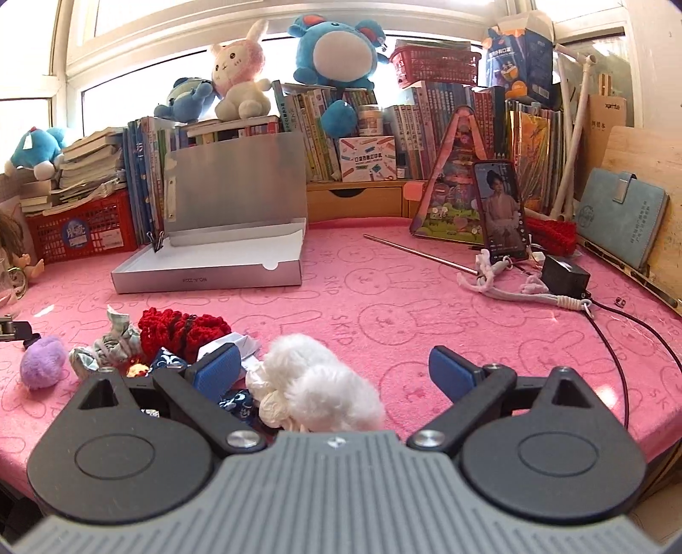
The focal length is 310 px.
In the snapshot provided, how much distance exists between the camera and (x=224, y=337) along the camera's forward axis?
0.823 ft

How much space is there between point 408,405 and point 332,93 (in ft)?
2.118

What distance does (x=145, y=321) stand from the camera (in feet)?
0.806

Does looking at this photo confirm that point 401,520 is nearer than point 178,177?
Yes

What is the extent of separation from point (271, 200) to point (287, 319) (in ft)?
1.129

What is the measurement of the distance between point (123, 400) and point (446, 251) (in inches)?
19.74

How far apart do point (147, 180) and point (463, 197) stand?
64.8cm

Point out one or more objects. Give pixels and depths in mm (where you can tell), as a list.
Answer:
- blue patterned cloth (169, 360)
- green checked cloth (106, 345): 233 mm
- propped phone (501, 209): 440 mm
- open silver box (204, 279): 400 mm
- white fluffy ball (315, 379): 166 mm

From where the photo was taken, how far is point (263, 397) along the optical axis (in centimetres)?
19.9

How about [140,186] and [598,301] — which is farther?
[140,186]

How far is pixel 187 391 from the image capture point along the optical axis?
7.2cm

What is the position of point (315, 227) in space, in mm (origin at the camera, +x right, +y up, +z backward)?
(-46, 90, -661)

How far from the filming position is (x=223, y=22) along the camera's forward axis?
62.3cm

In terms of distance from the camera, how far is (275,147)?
0.604 m

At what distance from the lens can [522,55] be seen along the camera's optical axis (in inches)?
21.60

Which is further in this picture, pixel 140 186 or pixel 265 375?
pixel 140 186

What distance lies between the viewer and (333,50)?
0.579m

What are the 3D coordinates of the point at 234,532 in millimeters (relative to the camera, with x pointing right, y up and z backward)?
(-15, -37, -32)
